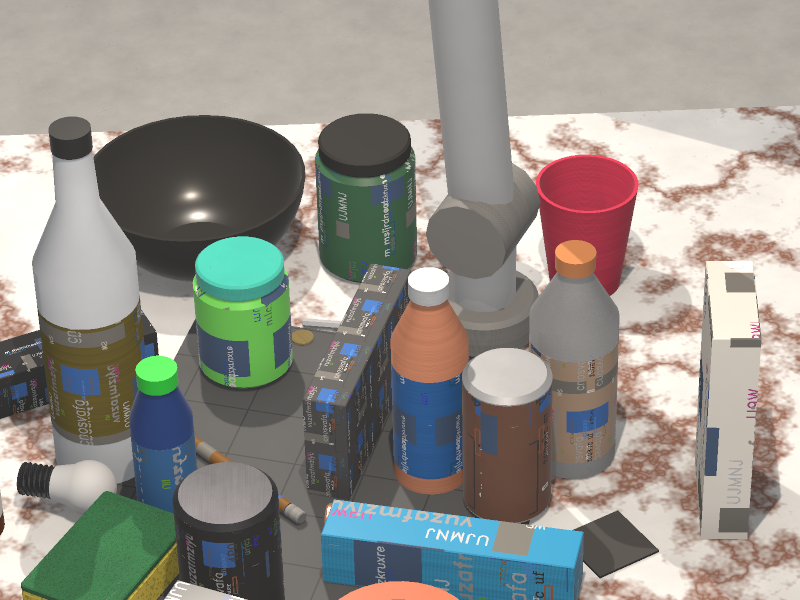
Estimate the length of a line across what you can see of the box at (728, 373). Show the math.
Physical span ≈ 20.8 cm
Endpoints: (720, 538), (735, 261)
Apparent span = √((735 - 720)² + (538 - 261)²) = 277 px
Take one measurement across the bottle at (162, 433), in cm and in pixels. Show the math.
Physical span ≈ 4.5 cm
Endpoints: (131, 437), (193, 431)
Apparent span = √((193 - 131)² + (437 - 431)²) = 62 px
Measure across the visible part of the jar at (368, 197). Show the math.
Physical span ≈ 8.0 cm
Endpoints: (317, 200), (415, 195)
Apparent span = √((415 - 317)² + (200 - 195)²) = 98 px
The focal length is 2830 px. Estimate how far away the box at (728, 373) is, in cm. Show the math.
Depth = focal length × physical span / apparent span = 2830 × 20.8 / 277 = 212.5 cm
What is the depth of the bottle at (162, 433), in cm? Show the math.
Depth = focal length × physical span / apparent span = 2830 × 4.5 / 62 = 205.4 cm
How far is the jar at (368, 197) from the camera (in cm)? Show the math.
Depth = focal length × physical span / apparent span = 2830 × 8.0 / 98 = 231.0 cm
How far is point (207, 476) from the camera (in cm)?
198.8
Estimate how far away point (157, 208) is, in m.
2.420
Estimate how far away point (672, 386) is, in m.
2.235
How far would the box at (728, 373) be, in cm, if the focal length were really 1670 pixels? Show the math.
Depth = focal length × physical span / apparent span = 1670 × 20.8 / 277 = 125.4 cm
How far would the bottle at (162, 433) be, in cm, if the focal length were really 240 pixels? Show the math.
Depth = focal length × physical span / apparent span = 240 × 4.5 / 62 = 17.4 cm
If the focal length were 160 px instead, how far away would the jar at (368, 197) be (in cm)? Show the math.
Depth = focal length × physical span / apparent span = 160 × 8.0 / 98 = 13.1 cm
